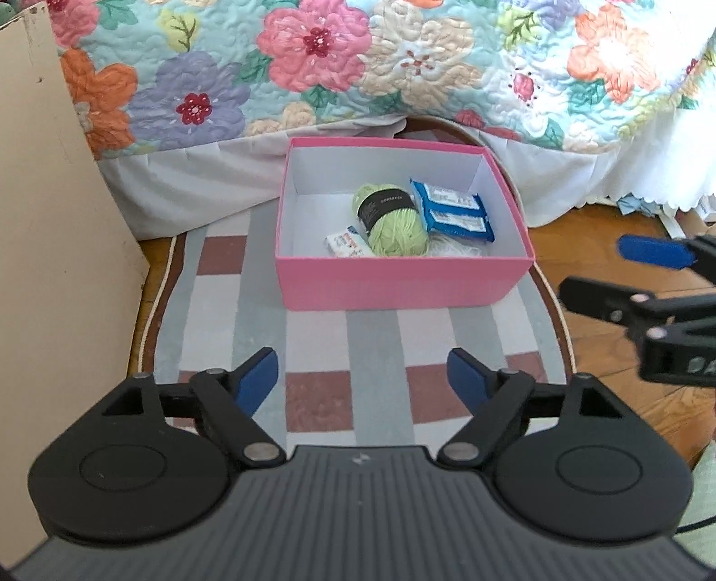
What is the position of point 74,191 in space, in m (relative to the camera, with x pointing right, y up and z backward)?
(-0.283, 0.094, -0.239)

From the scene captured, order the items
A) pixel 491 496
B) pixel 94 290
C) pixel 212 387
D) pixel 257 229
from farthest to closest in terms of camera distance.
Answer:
pixel 257 229 > pixel 94 290 > pixel 212 387 > pixel 491 496

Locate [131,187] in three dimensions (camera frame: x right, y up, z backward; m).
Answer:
(-0.309, 0.136, -0.373)

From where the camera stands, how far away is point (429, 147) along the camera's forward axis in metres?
0.438

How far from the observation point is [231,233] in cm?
46.8

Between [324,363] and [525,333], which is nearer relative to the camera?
[324,363]

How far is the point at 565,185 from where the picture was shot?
0.468 metres

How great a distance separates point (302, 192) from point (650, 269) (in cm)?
71.9

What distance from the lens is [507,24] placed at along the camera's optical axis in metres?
0.298

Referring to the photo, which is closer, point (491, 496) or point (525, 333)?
point (491, 496)

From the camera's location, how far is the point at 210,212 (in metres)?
0.456

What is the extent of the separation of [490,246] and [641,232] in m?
0.499

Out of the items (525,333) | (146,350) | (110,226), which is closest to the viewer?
(110,226)

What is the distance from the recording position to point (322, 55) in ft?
1.224

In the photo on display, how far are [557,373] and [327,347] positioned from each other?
30.4 centimetres

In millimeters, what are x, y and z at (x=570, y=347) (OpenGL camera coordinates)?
(300, -84, -409)

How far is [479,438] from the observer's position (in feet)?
0.211

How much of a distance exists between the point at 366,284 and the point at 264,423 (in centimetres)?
18.6

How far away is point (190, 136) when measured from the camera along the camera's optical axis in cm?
37.2

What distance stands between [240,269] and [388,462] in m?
0.414

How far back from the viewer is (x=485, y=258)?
0.335 m

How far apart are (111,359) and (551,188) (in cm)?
67.4

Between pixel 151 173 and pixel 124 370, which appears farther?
pixel 151 173
